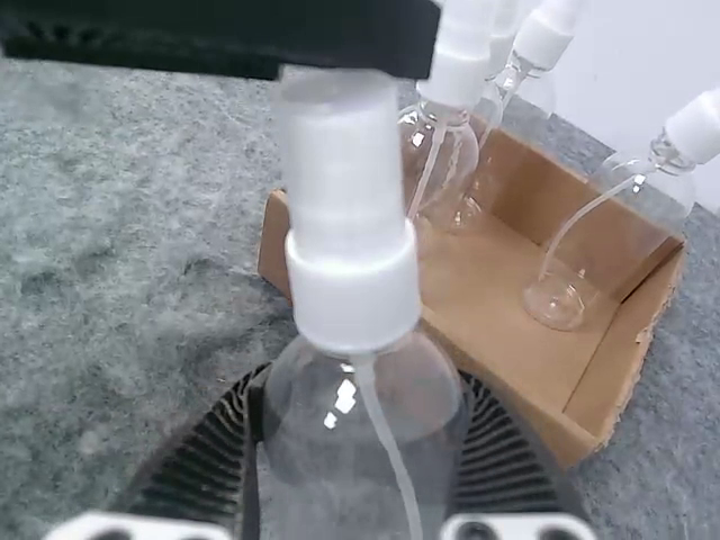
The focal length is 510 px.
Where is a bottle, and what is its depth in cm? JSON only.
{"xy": [654, 185], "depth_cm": 21.1}
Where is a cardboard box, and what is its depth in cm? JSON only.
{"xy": [570, 381], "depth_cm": 25.4}
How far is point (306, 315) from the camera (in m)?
0.088
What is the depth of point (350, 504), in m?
0.105
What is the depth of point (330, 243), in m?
0.078
